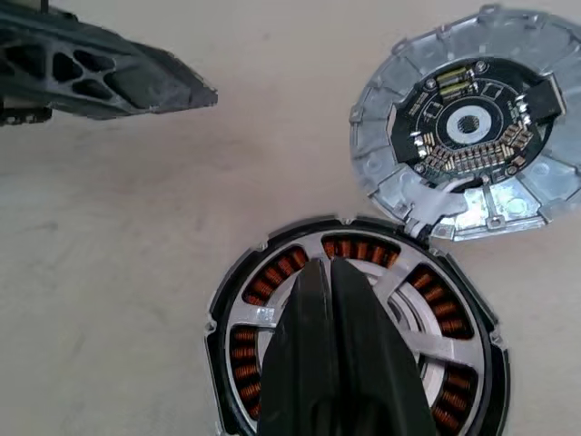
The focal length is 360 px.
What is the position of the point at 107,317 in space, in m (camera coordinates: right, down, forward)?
(-0.071, 0.040, 0.140)

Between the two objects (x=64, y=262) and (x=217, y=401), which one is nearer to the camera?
(x=217, y=401)

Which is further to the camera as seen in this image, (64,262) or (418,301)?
(64,262)

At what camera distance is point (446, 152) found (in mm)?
131

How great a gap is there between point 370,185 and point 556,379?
0.09m

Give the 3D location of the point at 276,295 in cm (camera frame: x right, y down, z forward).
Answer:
(-0.3, 2.6, 11.8)

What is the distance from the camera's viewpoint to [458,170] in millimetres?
128

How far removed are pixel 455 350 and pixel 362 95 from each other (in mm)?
99

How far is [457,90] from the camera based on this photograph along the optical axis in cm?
13.3

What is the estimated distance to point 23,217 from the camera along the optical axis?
0.571ft

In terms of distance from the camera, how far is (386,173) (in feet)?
0.45

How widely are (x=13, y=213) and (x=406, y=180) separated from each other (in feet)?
0.61

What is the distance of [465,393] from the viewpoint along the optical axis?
10.1cm

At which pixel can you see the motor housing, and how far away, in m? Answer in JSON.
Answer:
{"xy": [438, 346], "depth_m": 0.106}

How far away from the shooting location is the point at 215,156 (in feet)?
0.65

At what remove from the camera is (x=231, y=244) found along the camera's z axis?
0.16 metres
